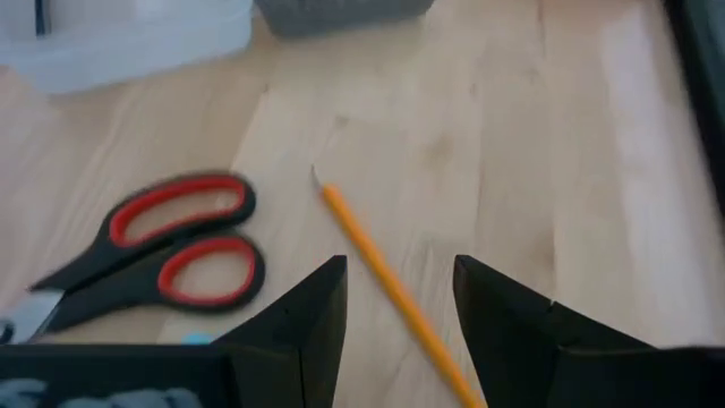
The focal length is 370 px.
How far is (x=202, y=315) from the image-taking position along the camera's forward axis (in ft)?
0.55

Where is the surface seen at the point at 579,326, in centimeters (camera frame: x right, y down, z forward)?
(3.8, 2.1, 6.3)

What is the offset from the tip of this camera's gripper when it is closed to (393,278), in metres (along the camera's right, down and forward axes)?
(0.004, 0.017, 0.073)

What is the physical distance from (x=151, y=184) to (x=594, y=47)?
33.2cm

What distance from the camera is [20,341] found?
14.8 centimetres

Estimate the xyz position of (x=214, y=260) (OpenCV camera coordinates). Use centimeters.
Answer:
(-7.3, 2.6, 17.8)

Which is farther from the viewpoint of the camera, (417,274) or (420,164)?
(420,164)

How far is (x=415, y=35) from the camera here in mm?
267

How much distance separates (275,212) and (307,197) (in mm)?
19

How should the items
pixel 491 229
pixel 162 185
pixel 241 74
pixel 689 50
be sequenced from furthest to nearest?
pixel 689 50
pixel 241 74
pixel 491 229
pixel 162 185

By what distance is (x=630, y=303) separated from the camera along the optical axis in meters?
0.20

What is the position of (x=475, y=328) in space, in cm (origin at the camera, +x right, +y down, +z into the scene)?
(2.7, 3.0, 8.9)

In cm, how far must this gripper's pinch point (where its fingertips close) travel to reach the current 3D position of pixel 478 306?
2.9

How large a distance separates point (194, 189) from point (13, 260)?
83 mm

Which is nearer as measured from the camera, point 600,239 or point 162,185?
point 162,185

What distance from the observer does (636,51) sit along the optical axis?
294mm

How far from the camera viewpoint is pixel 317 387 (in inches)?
2.75

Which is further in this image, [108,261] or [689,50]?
[689,50]

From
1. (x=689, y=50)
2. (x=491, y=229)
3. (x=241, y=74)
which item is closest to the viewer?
(x=491, y=229)

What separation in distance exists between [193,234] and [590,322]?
0.547ft

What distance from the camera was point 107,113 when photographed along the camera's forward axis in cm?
20.4

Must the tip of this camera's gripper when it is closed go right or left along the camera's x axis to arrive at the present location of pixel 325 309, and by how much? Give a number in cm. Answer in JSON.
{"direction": "left", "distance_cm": 1.8}

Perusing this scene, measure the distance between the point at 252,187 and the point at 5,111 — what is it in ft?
0.47

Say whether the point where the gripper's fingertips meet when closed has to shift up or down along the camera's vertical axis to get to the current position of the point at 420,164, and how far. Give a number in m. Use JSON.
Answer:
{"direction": "up", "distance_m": 0.043}

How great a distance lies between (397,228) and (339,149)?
0.06 m

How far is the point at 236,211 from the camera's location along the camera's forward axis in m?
0.18

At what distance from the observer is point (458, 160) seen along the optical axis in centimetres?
22.4
